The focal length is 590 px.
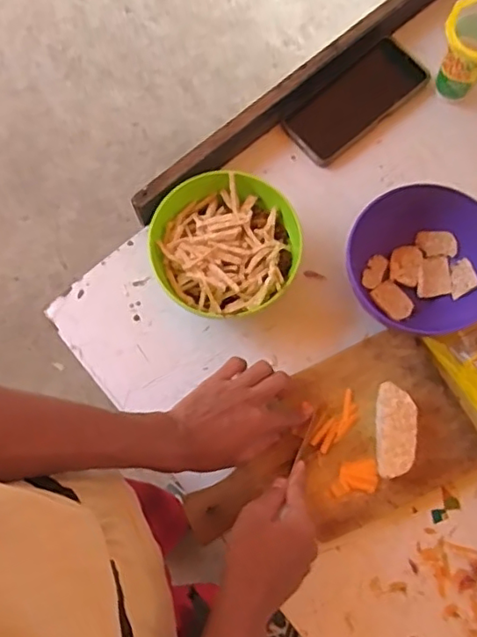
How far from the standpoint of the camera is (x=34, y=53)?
5.458ft

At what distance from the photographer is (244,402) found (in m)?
0.54

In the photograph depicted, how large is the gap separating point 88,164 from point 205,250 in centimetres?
104.9

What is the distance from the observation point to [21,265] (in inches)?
57.70

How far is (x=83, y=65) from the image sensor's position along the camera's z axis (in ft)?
5.51

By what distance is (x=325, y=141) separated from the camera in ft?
2.51

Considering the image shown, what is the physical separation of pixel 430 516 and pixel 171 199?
412mm

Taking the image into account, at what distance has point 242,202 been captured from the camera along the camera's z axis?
0.63m

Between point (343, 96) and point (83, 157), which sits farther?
point (83, 157)

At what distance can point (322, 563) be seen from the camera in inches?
23.01

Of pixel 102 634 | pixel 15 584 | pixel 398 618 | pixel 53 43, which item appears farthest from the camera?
pixel 53 43

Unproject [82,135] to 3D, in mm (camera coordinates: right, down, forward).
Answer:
(-417, -485, 1578)

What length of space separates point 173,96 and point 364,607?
1362 mm

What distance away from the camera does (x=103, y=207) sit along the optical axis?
58.45 inches

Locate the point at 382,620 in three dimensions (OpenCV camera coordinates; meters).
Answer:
(0.139, 0.292, 0.565)

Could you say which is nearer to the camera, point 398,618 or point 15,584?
point 15,584

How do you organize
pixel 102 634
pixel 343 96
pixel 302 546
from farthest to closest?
pixel 343 96 > pixel 302 546 > pixel 102 634

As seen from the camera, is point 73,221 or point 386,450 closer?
point 386,450

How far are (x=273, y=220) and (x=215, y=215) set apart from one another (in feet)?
0.20

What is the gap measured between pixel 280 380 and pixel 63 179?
1159 mm

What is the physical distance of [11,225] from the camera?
1.51 m

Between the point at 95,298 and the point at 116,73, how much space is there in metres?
1.14

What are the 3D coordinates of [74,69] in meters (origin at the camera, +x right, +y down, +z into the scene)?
(-0.456, -0.683, 1.651)
